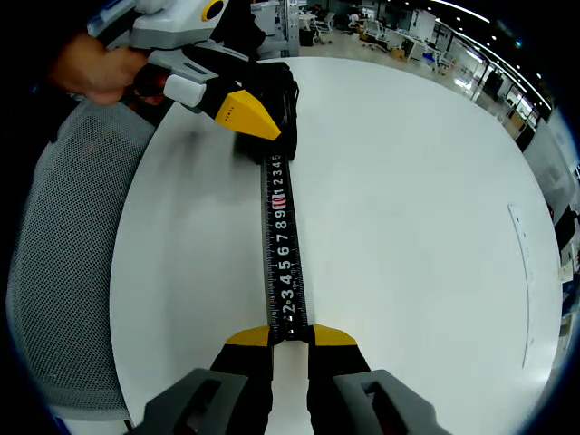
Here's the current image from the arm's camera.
- Width of the tape measure please.
- 2.2 centimetres.
